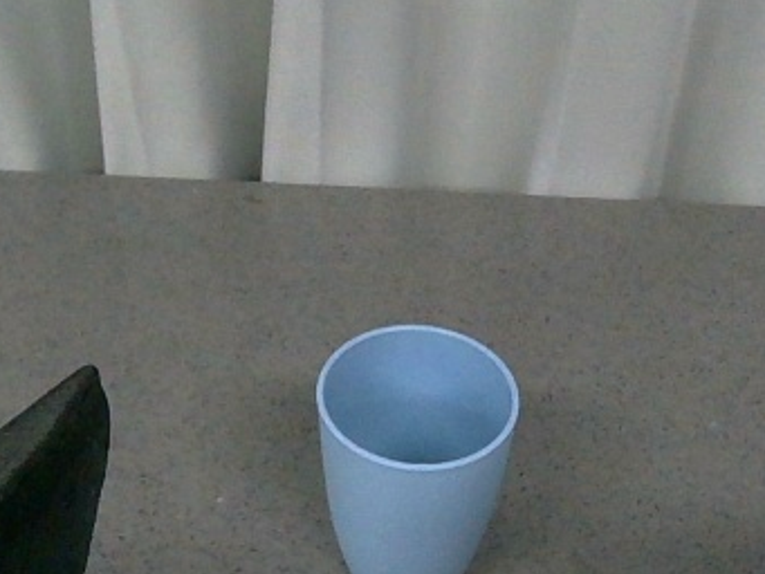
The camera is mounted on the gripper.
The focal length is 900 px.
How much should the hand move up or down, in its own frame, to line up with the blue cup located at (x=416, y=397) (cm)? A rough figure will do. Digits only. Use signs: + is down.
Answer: 20
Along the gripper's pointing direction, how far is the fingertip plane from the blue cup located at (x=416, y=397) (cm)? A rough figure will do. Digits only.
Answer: 22
